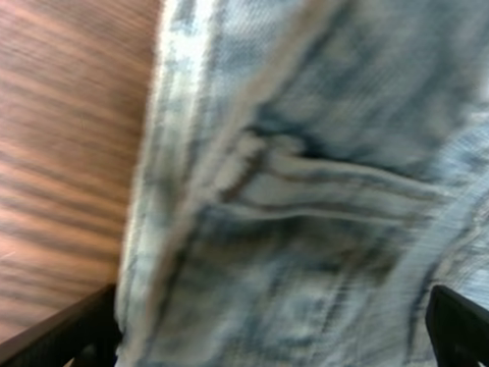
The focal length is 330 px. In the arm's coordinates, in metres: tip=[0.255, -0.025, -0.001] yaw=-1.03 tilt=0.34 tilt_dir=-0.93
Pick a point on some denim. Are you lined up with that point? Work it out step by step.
Denim: at (370, 167)
Spot straight below the gripper: (261, 276)
Gap right in the picture ≈ 0.036 m
Gap up in the picture ≈ 0.032 m
Picture right, in the arm's axes = (cos(yaw), sin(yaw)) = (cos(-1.03), sin(-1.03)) = (0.515, -0.857)
Picture up, in the arm's axes = (-sin(yaw), cos(yaw)) = (0.857, 0.515)
Move = gap right × picture right + gap up × picture up = 0.036 × (0.515, -0.857) + 0.032 × (0.857, 0.515) = (0.046, -0.014) m
Target = tip + move = (0.255, -0.025) + (0.046, -0.014) = (0.301, -0.039) m
Distance to move = √(0.046² + (-0.014)²) = 0.048 m
Lined up (within 0.02 m)? 0.048 ≥ 0.02, so no
